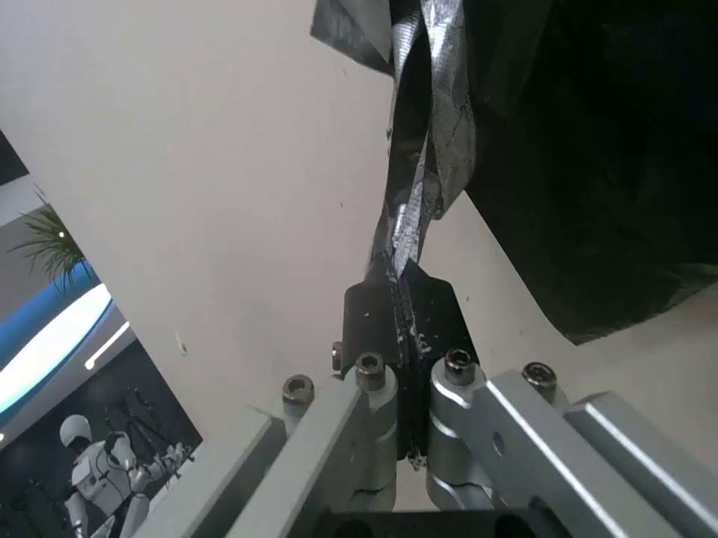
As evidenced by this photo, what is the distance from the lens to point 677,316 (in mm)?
358
